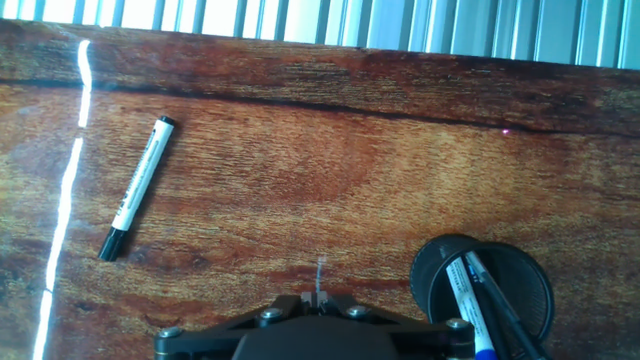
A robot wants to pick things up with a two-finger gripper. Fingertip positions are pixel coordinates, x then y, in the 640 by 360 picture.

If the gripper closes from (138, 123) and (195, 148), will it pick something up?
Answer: No

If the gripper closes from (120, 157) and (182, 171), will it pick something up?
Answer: Yes

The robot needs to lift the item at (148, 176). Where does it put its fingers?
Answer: [[122, 181], [157, 196]]

